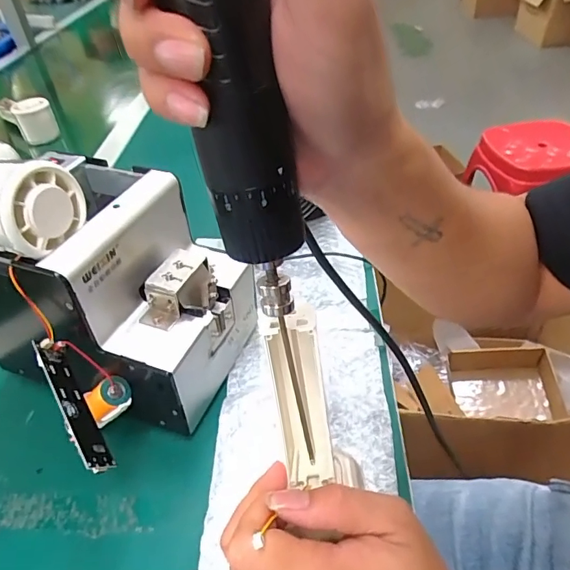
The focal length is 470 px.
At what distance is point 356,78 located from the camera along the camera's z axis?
143mm

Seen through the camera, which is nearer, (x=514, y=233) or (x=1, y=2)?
(x=514, y=233)

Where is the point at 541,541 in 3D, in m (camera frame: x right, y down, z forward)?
(0.221, 0.222, 0.405)

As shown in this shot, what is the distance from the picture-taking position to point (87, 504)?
1.036 ft

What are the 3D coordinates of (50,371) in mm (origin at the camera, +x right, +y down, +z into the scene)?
(-142, 53, 284)

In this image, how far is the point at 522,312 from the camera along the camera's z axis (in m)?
0.332

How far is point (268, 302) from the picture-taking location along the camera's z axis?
20.2 centimetres

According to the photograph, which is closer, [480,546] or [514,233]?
[514,233]

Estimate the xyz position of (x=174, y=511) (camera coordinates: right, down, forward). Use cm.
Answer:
(-7.3, 15.0, 31.0)

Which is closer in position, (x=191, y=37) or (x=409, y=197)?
(x=191, y=37)

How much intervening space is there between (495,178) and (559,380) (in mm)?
546

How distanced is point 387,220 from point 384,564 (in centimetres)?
15.4

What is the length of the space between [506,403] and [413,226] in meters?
0.863

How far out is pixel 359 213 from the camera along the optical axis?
0.214m

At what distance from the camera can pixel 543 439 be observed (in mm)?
648

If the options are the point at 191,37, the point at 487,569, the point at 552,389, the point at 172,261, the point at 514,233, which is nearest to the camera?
the point at 191,37

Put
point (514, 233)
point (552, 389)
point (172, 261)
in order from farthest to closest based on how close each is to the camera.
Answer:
1. point (552, 389)
2. point (172, 261)
3. point (514, 233)

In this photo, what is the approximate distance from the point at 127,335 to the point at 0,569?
158 mm

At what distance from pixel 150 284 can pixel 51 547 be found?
0.580 feet

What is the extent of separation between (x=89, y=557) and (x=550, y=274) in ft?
1.126

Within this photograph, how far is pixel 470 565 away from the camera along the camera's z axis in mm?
407

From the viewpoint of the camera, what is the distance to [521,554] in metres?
0.395

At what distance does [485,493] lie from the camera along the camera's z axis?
1.524ft
